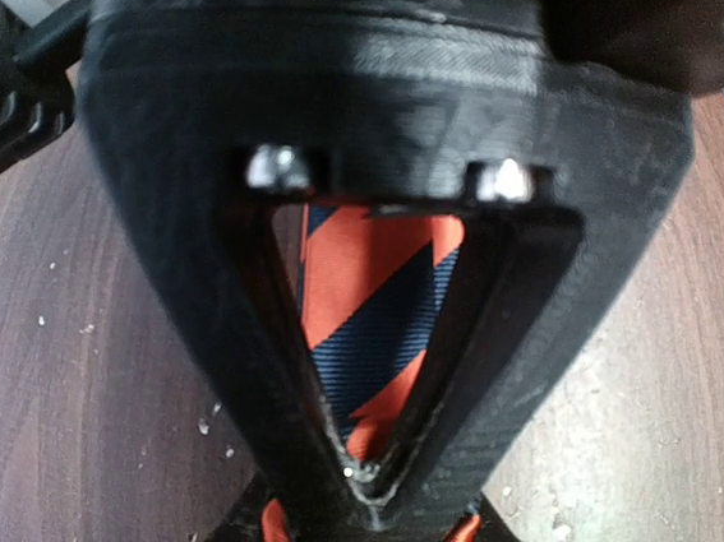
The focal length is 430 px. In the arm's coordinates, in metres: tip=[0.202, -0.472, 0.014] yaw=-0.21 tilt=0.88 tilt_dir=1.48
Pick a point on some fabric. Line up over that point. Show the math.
Fabric: pixel (377, 274)
Spot straight below the gripper: (362, 471)
Error right in the image ≈ 0.005 m
Error up in the image ≈ 0.048 m
Image right, in the arm's axes = (cos(yaw), sin(yaw)) = (cos(-0.21), sin(-0.21)) = (0.978, -0.208)
Image up, in the arm's axes = (-sin(yaw), cos(yaw)) = (0.208, 0.978)
Move = error right · image right + error up · image up = 0.005 · (0.978, -0.208) + 0.048 · (0.208, 0.978) = (0.015, 0.046) m
Goal = tip + move = (0.202, -0.472) + (0.015, 0.046) = (0.217, -0.426) m
Distance to move = √(0.015² + 0.046²) = 0.048 m
Lined up to begin with (within 0.02 m)? 0.048 ≥ 0.02, so no
